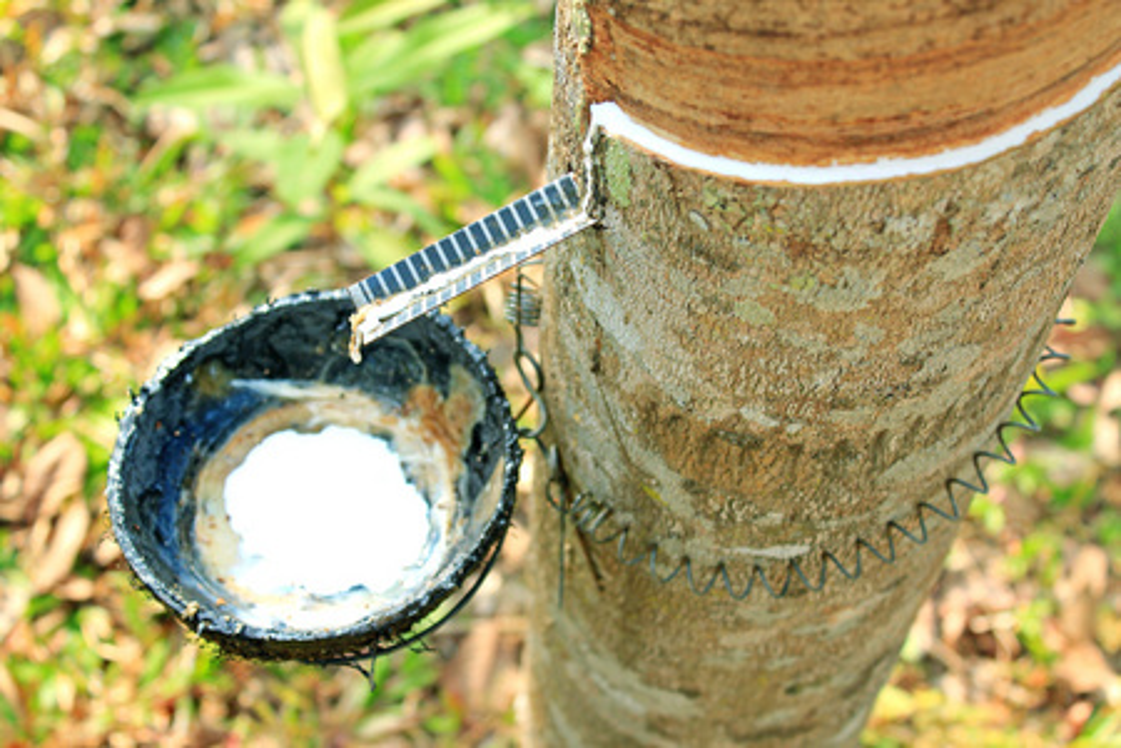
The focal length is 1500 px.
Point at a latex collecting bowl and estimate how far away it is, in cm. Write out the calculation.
Position in the image: (302, 502)
Opposite edges: (113, 527), (516, 432)
Apparent size = sqrt((516 - 113)**2 + (527 - 432)**2) = 414 px
Physical size ~ 12.5 cm
Depth = focal length * physical size / apparent size = 1500 * 12.5 / 414 = 45.3 cm
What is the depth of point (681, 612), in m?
0.419
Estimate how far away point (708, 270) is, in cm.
33.0
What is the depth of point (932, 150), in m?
0.304
